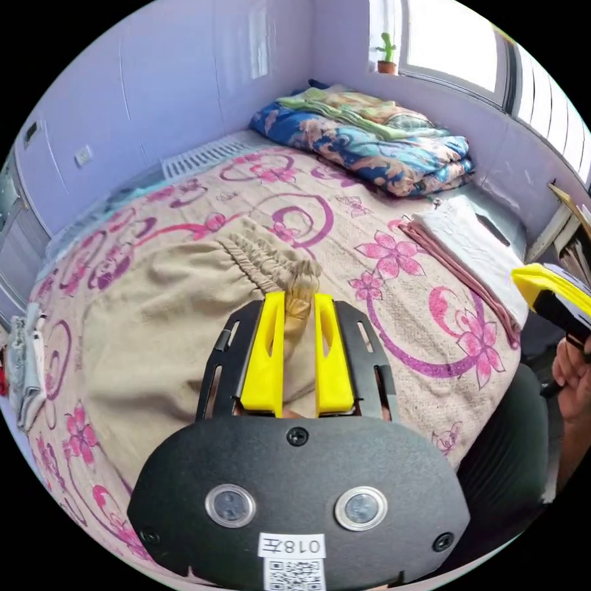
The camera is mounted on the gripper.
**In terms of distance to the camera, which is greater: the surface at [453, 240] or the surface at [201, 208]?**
the surface at [201, 208]

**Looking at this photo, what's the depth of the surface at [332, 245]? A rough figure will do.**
approx. 35 cm

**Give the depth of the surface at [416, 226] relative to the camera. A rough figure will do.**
approx. 36 cm

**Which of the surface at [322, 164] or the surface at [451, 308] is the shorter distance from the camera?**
the surface at [451, 308]

